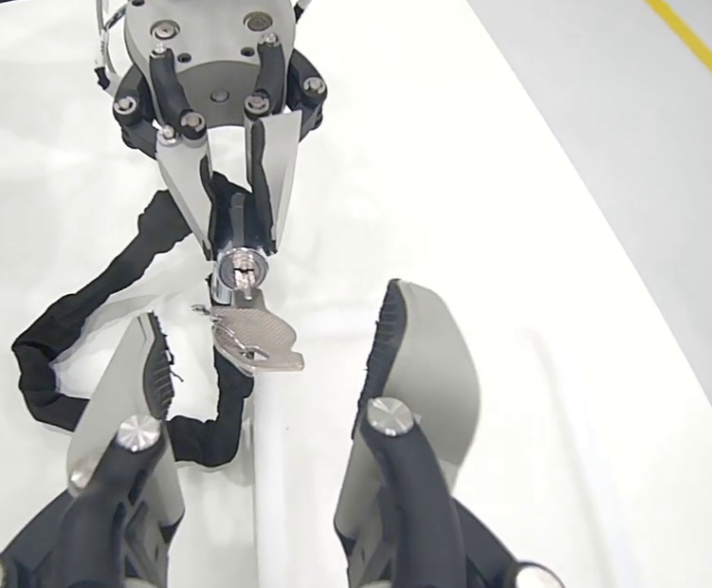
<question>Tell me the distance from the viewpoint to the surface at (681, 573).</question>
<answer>30.0 cm.</answer>
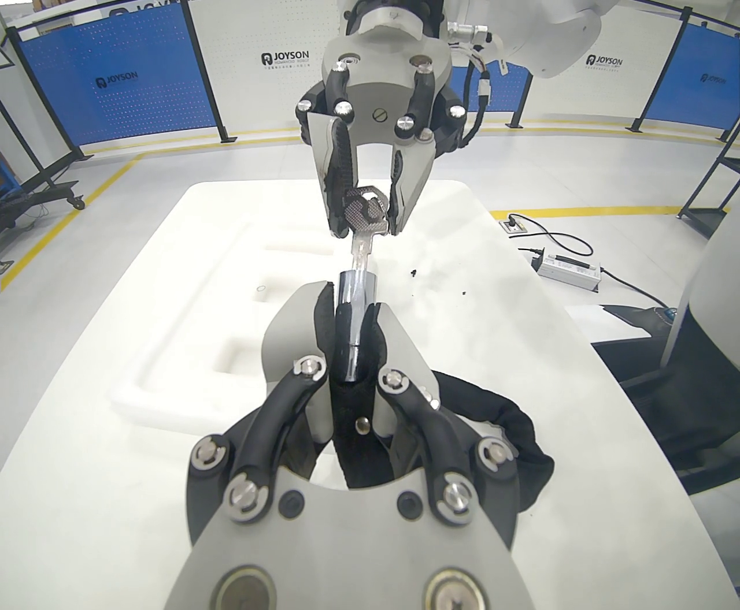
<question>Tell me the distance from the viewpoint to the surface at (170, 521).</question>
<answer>19.3 cm.</answer>
